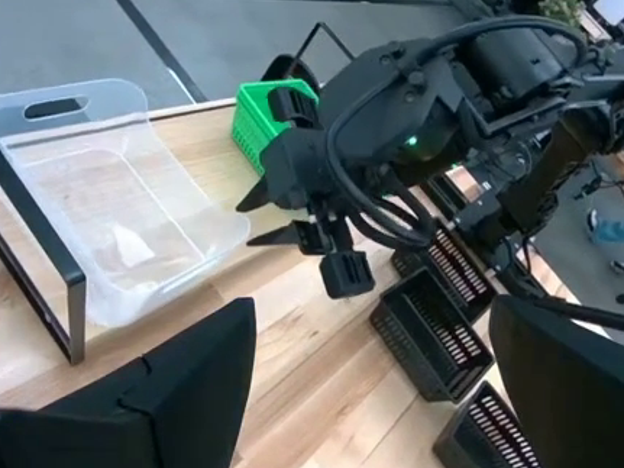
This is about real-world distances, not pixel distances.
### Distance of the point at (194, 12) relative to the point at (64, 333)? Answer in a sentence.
My estimate is 2.214 m.

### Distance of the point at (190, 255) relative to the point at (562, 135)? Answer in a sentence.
My estimate is 0.459 m.

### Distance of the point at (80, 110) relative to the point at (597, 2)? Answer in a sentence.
My estimate is 3.096 m.

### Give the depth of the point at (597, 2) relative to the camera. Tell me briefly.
Estimated at 2.616 m.

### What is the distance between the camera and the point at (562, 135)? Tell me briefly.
About 0.560 m.

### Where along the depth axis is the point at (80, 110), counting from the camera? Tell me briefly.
Somewhere near 0.462 m.

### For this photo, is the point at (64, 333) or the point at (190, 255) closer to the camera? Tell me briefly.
The point at (64, 333), I think.

